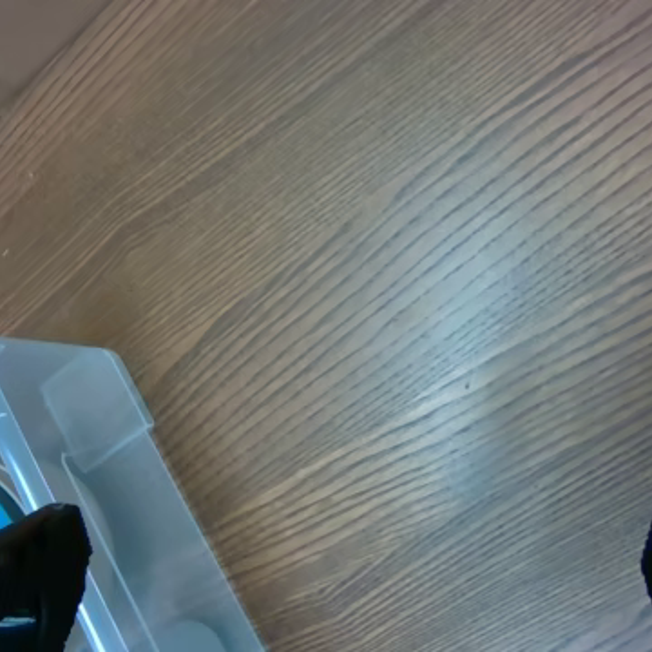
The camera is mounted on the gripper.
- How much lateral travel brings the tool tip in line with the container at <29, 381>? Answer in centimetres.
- 20.2 centimetres left to line up with the container at <29, 381>.
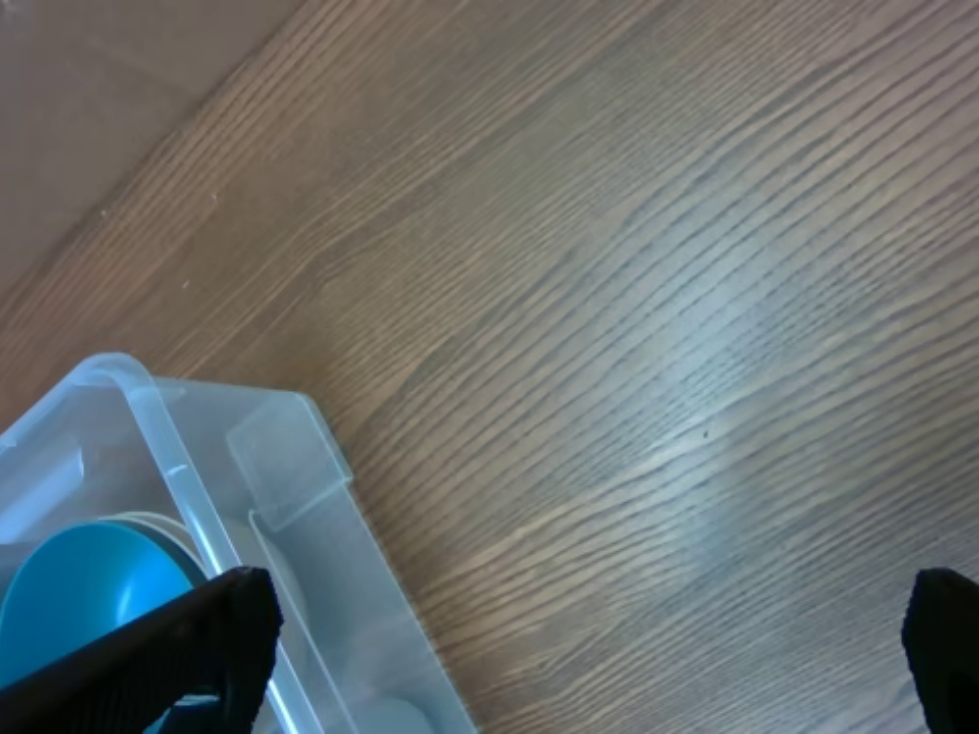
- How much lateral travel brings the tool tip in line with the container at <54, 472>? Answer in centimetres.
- 29.6 centimetres left to line up with the container at <54, 472>.
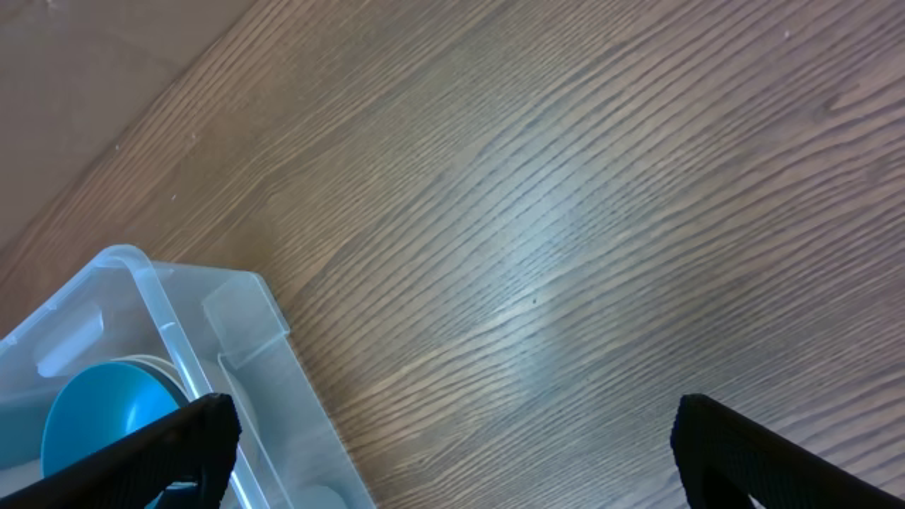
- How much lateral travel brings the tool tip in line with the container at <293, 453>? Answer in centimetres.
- 14.5 centimetres left to line up with the container at <293, 453>.
